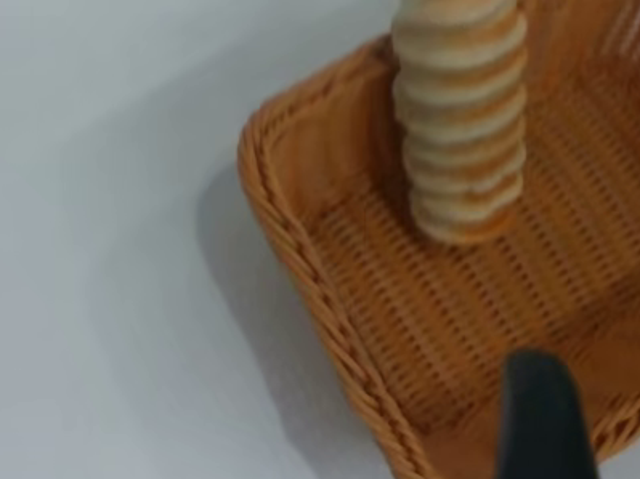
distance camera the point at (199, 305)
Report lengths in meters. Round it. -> about 0.43 m
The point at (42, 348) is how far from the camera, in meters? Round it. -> about 0.41 m
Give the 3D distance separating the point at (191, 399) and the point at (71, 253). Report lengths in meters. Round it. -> about 0.08 m
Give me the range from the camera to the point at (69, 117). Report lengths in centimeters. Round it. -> about 45 cm
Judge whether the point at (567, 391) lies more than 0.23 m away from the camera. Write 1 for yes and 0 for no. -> 0
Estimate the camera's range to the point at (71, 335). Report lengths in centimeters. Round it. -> about 42 cm
